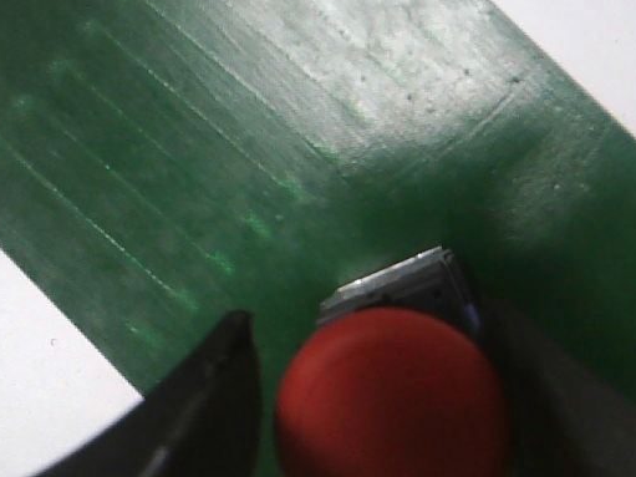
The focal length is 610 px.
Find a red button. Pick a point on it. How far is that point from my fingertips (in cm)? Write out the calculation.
Where the fingertips would meet: pixel (376, 353), depth ≈ 11.7 cm
Red button: pixel (391, 404), depth ≈ 8.8 cm
Ahead = object depth - fingertip depth = 8.8 - 11.7 = -2.9 cm
Right of the fingertips ≈ 0.1 cm
Down from the fingertips ≈ -0.1 cm
Total distance = √(ahead² + right² + down²) = √((-2.9)² + 0.1² + (-0.1)²) = 2.9 cm
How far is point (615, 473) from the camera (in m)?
0.062
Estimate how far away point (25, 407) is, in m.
0.264
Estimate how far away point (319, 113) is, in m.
0.172
